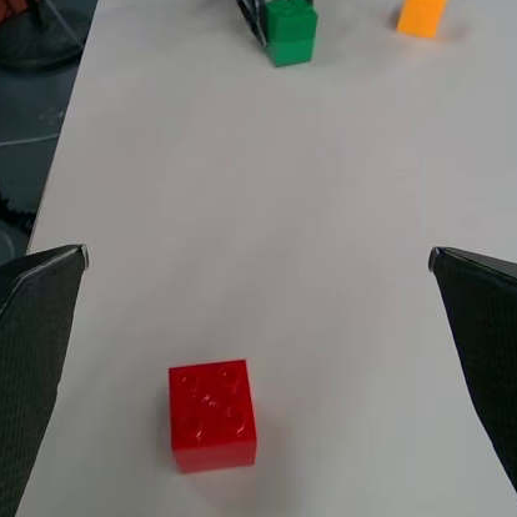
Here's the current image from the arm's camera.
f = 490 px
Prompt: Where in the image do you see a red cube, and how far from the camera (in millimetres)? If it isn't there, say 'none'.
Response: x=212, y=413, 168 mm

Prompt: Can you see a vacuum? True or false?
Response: false

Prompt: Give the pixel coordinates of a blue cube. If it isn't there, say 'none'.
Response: none

